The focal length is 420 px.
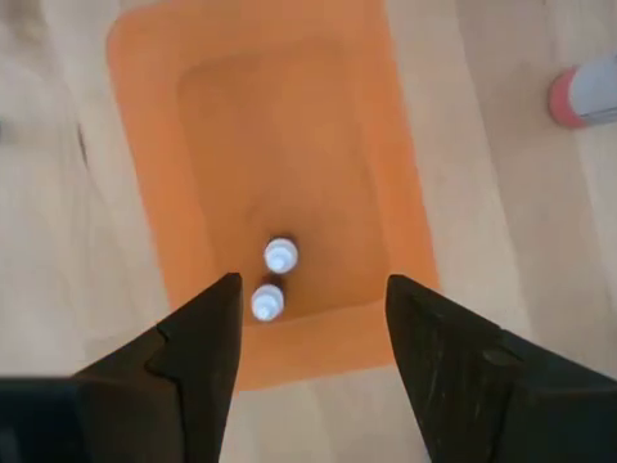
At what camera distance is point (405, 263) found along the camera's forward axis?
0.26m

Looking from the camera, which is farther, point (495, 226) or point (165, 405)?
point (495, 226)

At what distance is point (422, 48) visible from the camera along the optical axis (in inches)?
9.65

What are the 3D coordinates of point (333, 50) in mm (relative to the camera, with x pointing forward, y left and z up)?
(245, -14, 106)

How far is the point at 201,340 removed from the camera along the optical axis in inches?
2.70

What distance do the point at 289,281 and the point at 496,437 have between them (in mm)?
201

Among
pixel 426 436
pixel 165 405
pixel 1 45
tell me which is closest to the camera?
pixel 165 405

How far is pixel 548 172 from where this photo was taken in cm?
25.3

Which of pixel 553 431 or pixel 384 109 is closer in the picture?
pixel 553 431

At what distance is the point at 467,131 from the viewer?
0.25 meters

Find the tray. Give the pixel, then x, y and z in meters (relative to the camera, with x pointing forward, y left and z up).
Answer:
[280, 153], at (0.252, 0.017, 0.047)

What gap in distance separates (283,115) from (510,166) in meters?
0.14

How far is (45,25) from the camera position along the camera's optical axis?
243 mm

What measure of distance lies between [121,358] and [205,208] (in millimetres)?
200

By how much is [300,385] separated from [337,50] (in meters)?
0.21

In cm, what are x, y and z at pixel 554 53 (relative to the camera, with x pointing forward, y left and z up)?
(24.6, -14.0, 10.2)

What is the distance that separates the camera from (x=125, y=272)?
260mm

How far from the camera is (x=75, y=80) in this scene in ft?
0.81
